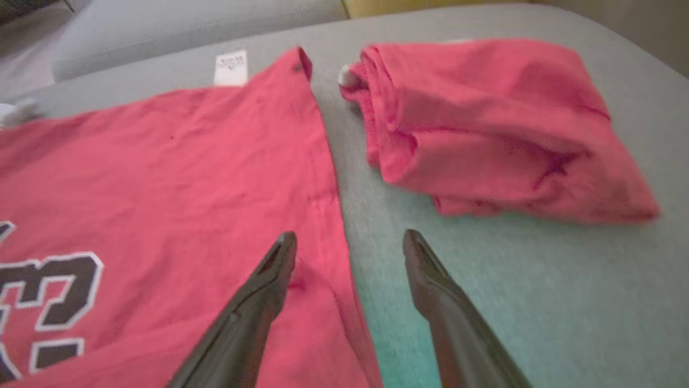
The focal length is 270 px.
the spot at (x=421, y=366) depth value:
11.7 centimetres
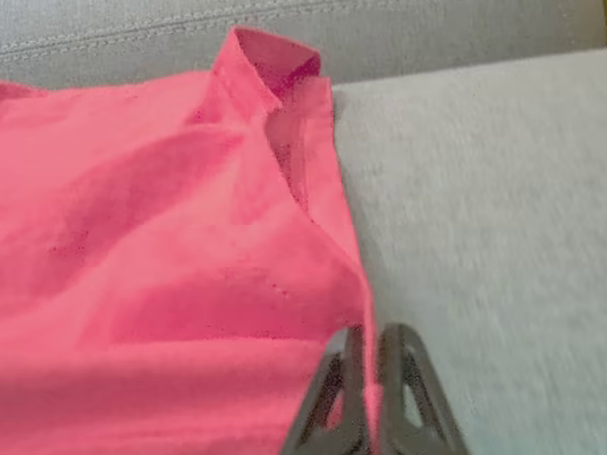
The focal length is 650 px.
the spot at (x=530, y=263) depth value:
16.9 centimetres
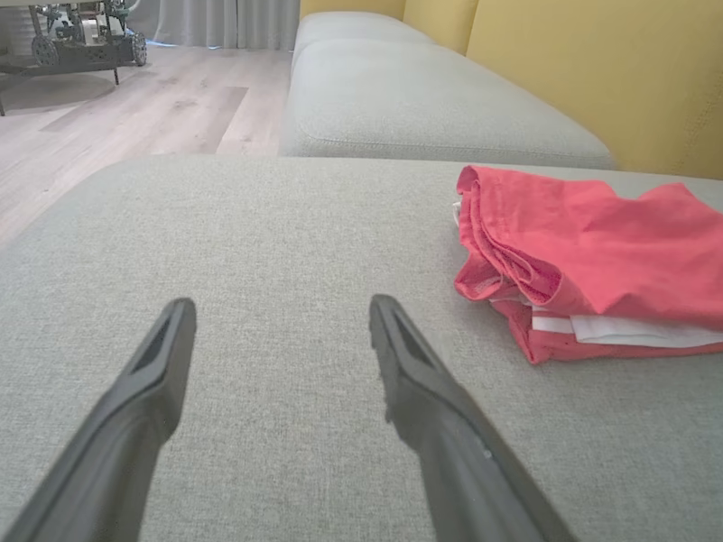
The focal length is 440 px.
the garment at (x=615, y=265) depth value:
29.5 centimetres
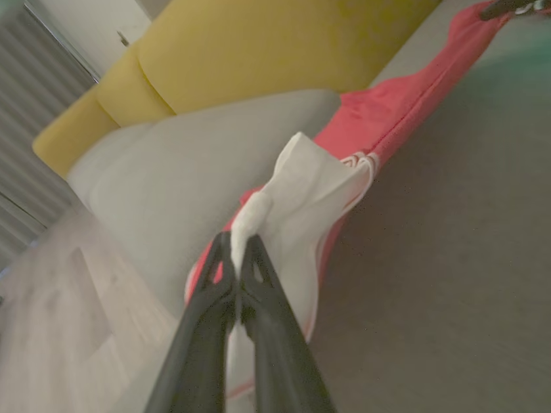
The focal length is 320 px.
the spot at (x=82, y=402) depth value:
92.4 centimetres
